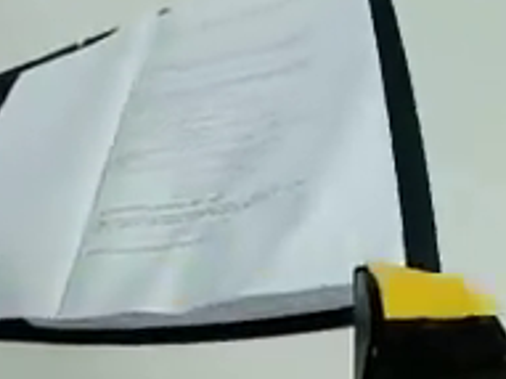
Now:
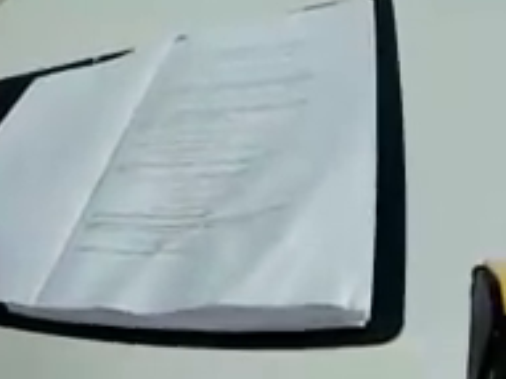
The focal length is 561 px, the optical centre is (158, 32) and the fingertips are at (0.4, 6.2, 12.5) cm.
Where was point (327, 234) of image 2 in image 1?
[351, 204]
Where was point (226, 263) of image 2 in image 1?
[250, 248]
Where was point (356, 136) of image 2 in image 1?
[363, 95]
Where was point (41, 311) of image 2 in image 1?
[65, 322]
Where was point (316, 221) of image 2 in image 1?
[337, 191]
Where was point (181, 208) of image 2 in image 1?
[192, 194]
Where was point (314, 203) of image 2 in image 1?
[332, 173]
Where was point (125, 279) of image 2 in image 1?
[147, 278]
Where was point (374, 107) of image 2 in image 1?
[377, 61]
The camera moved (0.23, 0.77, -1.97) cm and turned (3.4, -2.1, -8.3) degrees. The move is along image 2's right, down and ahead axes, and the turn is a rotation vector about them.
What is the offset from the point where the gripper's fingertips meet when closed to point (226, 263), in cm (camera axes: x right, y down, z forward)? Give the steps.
In image 1: (250, 248)
Lens distortion: large, but it has little effect on this depth
Without the rotation = (250, 248) rotated by (-3.4, 2.1, 8.3) degrees = (238, 301)
Shift in y = 301 - 263 = 38 px
Pixels from centre = 301 - 32 = 269 px
Depth = (focal length * move down - pixels from centre * move ahead) / shift = (561 * 0.77 - 269 * (-1.97)) / 38 = (431.97 - (-529.93)) / 38 = 961.9 / 38 = 25.3 cm
Right of the camera ~ 3.3 cm
Down from the camera ~ 11.2 cm
Offset = (right, down, depth) - fingertips = (3.3, 11.2, 25.3) - (0.4, 6.2, 12.5) = (2.9, 5.0, 12.8) cm
Would the fingertips close on that exact spot? no
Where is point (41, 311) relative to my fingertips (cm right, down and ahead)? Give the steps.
In image 1: (65, 322)
Lens distortion: large, but it has little effect on this depth
Without the rotation = (65, 322) rotated by (-3.4, 2.1, 8.3) degrees = (39, 348)
Shift in y = 348 - 311 = 37 px
Pixels from centre = 348 - 32 = 316 px
Depth = (focal length * move down - pixels from centre * move ahead) / shift = (561 * 0.77 - 316 * (-1.97)) / 37 = (431.97 - (-622.52)) / 37 = 1054.49 / 37 = 28.5 cm
Right of the camera ~ -6.7 cm
Down from the camera ~ 15.8 cm
Offset = (right, down, depth) - fingertips = (-6.7, 15.8, 28.5) - (0.4, 6.2, 12.5) = (-7.1, 9.6, 16.0) cm
Would the fingertips close on that exact spot? no
